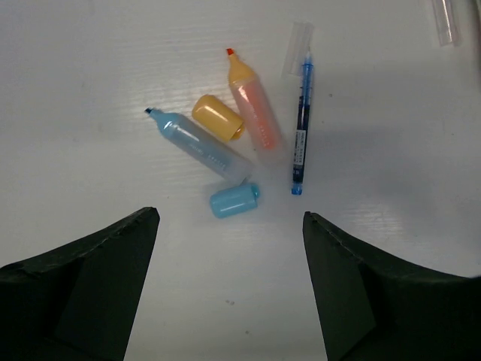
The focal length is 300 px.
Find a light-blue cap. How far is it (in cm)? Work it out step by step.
Pixel: (229, 202)
Edges: (211, 207), (260, 193)
Size in the image = √((260 − 211)² + (207 − 193)²) = 51 px
Actual size ≈ 4.6 cm
Depth = focal length × actual size ÷ size in the image = 300 × 4.6 ÷ 51 = 27.1 cm
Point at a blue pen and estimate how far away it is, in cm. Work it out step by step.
Pixel: (308, 68)
Edges: (296, 194), (309, 52)
Size in the image = √((309 − 296)² + (194 − 52)²) = 143 px
Actual size ≈ 11.9 cm
Depth = focal length × actual size ÷ size in the image = 300 × 11.9 ÷ 143 = 25.0 cm
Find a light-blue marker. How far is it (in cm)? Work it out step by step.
Pixel: (191, 138)
Edges: (147, 108), (247, 177)
Size in the image = √((247 − 147)² + (177 − 108)²) = 121 px
Actual size ≈ 10.4 cm
Depth = focal length × actual size ÷ size in the image = 300 × 10.4 ÷ 121 = 25.8 cm
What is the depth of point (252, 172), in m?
0.267
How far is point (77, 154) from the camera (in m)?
0.272
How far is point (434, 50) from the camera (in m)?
0.233
